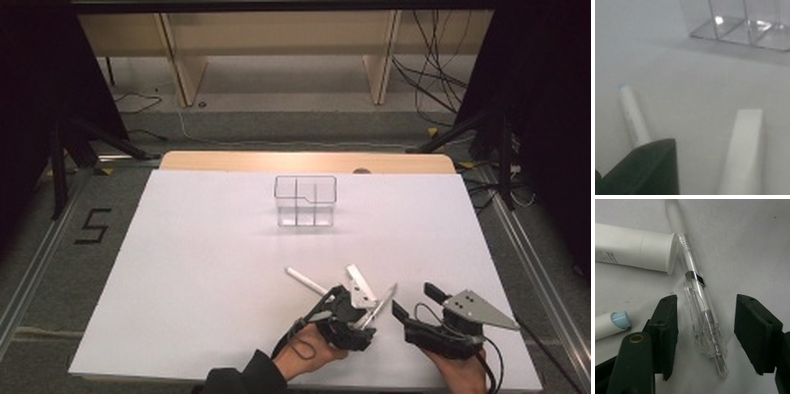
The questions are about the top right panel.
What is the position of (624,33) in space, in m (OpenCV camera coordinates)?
(-0.077, -0.075, 0.454)

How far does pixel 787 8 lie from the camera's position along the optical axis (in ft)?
1.013

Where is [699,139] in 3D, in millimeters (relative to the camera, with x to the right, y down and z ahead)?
(5, 30, 255)

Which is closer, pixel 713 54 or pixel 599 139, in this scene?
pixel 599 139

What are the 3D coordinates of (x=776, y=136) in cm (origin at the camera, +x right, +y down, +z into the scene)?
(5.8, 2.7, 23.9)

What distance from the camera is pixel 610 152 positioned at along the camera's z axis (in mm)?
267

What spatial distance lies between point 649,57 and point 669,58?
0.97 inches

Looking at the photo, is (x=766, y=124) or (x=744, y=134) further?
(x=766, y=124)

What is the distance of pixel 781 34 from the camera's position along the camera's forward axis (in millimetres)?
326

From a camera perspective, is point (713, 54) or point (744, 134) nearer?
point (744, 134)

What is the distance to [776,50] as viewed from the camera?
342mm

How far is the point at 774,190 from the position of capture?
0.198m

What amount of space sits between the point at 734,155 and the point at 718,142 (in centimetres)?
4.7

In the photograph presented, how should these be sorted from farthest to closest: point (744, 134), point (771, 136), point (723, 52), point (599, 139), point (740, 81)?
1. point (723, 52)
2. point (740, 81)
3. point (599, 139)
4. point (771, 136)
5. point (744, 134)

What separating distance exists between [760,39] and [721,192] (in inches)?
8.01

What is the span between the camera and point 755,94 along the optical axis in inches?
11.32

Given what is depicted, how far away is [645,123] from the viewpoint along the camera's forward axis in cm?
28.6

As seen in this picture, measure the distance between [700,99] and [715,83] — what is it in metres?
0.025

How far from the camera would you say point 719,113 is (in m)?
0.276

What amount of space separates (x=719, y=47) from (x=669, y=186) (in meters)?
0.293

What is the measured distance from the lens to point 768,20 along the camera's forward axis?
32.6cm

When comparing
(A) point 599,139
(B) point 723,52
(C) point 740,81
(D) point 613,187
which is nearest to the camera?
(D) point 613,187

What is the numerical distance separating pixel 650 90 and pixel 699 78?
44mm
